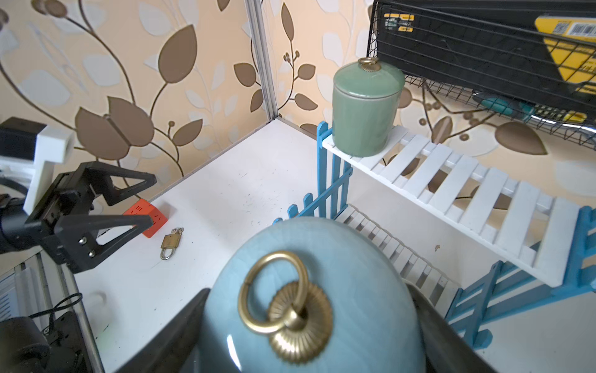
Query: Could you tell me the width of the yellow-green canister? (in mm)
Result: 74
